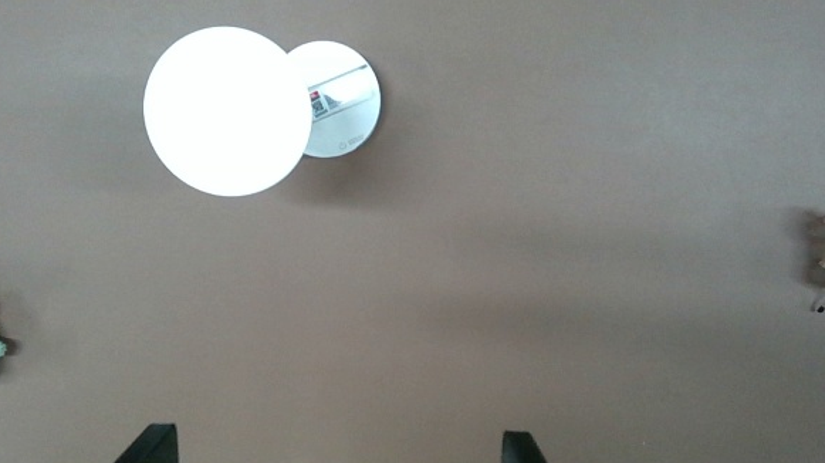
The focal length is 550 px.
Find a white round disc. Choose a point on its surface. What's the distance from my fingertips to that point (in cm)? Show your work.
Where the fingertips would meet: at (340, 462), depth ≈ 16.4 cm
White round disc: at (226, 105), depth ≈ 38.7 cm
Forward = object depth - fingertip depth = 38.7 - 16.4 = 22.3 cm
Right of the fingertips ≈ -9.4 cm
Down from the fingertips ≈ -16.7 cm
Straight-line distance = √(forward² + right² + down²) = √(22.3² + (-9.4)² + (-16.7)²) = 29.4 cm
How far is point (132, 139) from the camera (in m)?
0.612
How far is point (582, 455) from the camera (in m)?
0.676
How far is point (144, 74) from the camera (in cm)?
59.8
